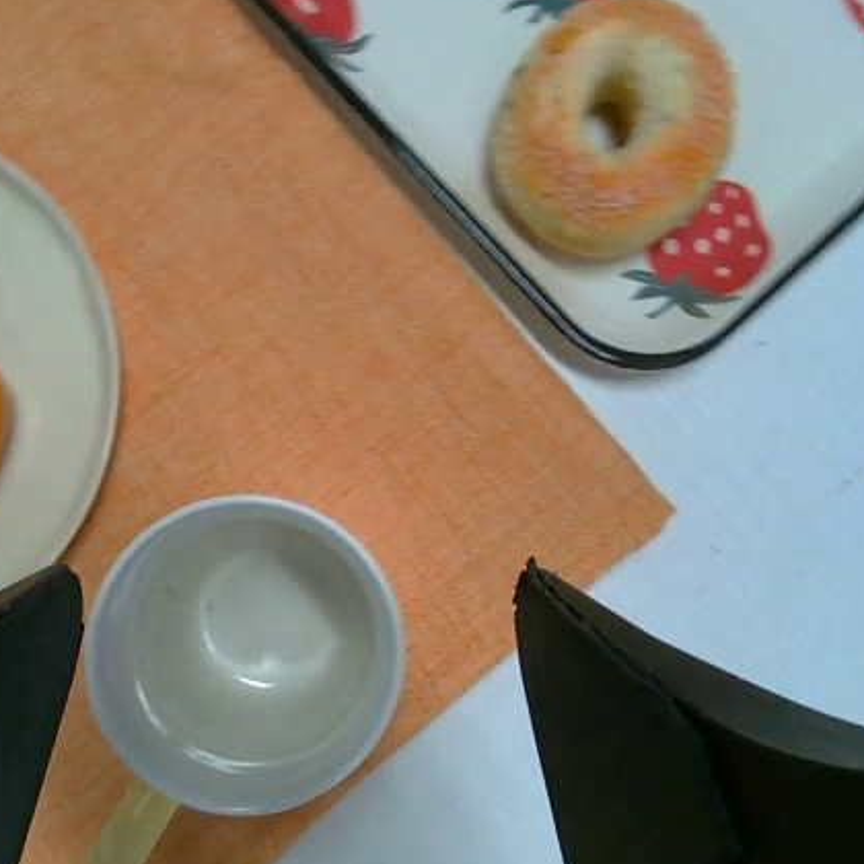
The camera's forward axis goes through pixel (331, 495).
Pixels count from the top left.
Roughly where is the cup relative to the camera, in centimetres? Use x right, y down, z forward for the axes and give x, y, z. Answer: (-3.2, 5.2, 29.6)
